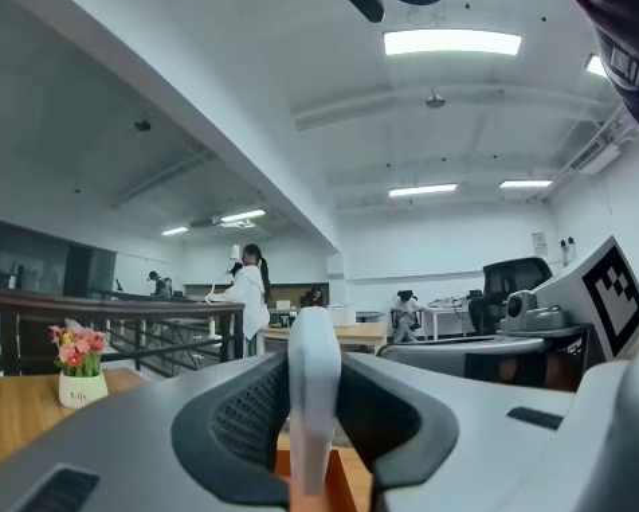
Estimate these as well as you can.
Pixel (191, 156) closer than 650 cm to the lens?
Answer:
Yes
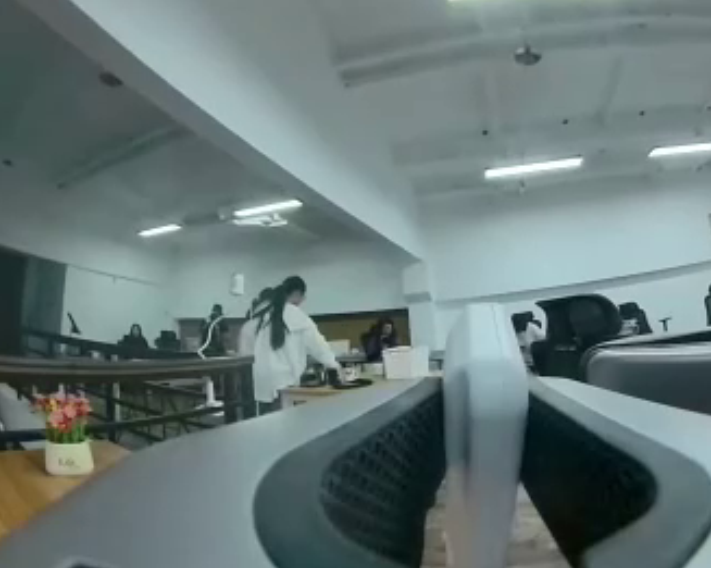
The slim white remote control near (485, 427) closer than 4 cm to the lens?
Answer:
No
